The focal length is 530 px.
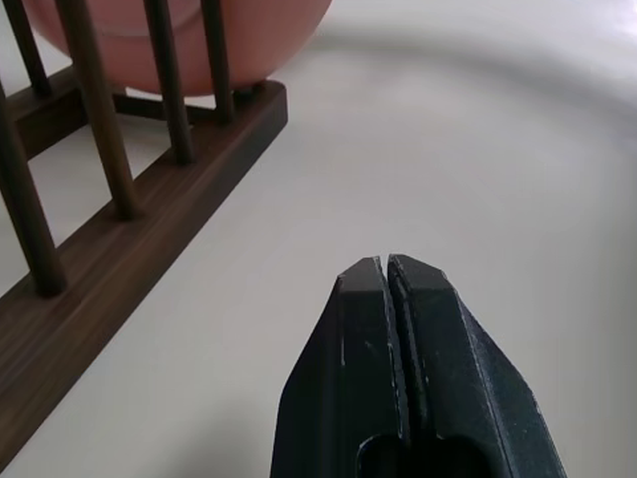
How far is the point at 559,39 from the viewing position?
1.317ft

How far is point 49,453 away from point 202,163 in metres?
0.116

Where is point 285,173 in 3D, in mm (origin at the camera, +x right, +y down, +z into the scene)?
(-15, -30, 238)

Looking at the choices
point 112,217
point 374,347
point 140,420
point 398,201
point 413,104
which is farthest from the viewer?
point 413,104

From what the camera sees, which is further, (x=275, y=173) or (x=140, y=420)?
(x=275, y=173)

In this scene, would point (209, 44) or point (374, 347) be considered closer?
point (374, 347)

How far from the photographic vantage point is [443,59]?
0.358 m

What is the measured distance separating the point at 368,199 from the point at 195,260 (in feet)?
0.249

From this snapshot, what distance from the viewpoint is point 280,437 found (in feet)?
0.209

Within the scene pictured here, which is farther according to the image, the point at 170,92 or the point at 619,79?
the point at 619,79

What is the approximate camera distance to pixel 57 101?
0.256 metres

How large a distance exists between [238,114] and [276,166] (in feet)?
0.098

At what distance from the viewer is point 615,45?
1.293ft

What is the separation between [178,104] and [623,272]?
17.4cm

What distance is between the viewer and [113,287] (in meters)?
0.160

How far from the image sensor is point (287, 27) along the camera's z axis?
222mm

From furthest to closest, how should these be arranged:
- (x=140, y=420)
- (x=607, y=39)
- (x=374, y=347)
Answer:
(x=607, y=39)
(x=140, y=420)
(x=374, y=347)

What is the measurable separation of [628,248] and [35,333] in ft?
0.663

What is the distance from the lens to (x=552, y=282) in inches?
7.13

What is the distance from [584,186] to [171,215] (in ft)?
0.582

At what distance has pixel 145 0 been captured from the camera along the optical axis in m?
0.174

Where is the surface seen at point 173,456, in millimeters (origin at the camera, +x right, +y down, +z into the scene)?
(-36, 54, 131)

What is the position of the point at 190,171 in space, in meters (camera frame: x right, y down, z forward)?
(-0.050, -0.026, 0.205)
